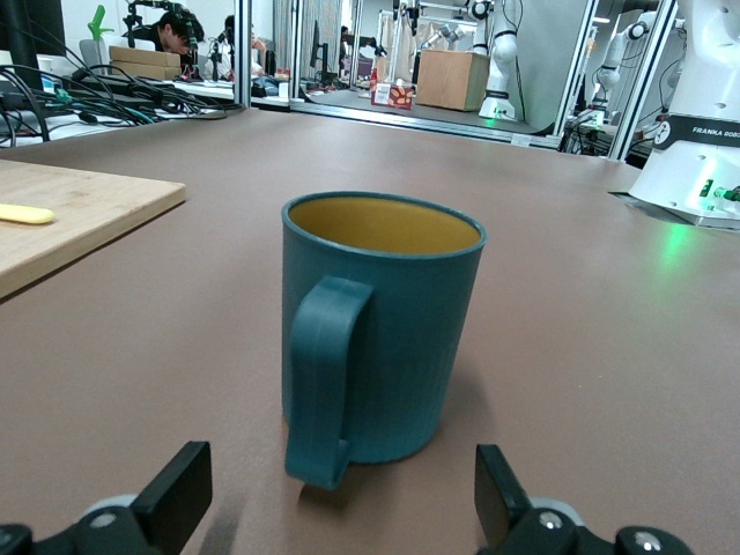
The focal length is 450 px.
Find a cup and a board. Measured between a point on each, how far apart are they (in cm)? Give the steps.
Cup: at (382, 323), depth ~ 15.1 cm
Board: at (71, 219), depth ~ 34.8 cm
Offset in the image plane ~ 24.8 cm
Depth offset = 34.8 - 15.1 = 19.7 cm
Straight-line distance = sqrt(offset in the image plane**2 + depth offset**2) = sqrt(24.8**2 + 19.7**2) = 31.7 cm
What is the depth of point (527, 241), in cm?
49.6
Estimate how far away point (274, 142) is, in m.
0.903
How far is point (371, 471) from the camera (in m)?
0.182
